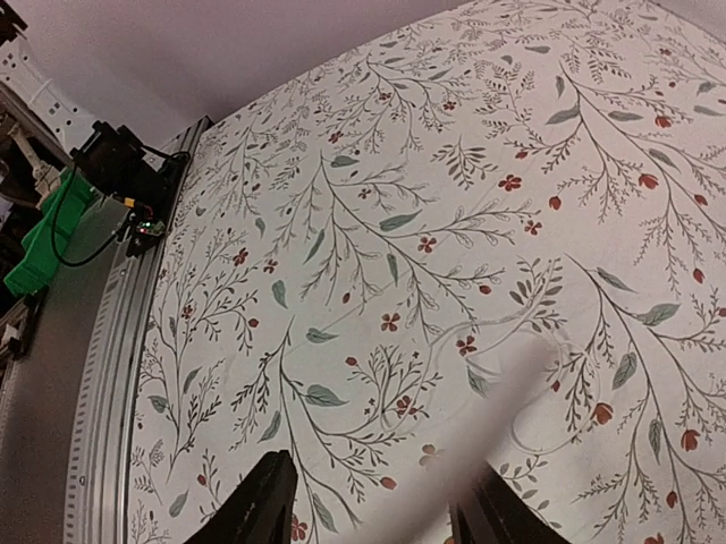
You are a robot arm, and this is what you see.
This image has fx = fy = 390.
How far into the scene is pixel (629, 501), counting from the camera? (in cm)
Roughly 13.4 cm
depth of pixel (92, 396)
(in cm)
Roughly 35.3 cm
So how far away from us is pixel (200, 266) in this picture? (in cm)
Roughly 38.1 cm
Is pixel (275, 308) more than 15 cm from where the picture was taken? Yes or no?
Yes
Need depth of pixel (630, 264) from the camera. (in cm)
Roughly 19.7 cm
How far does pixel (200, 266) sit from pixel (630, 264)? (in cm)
Roughly 38.1 cm
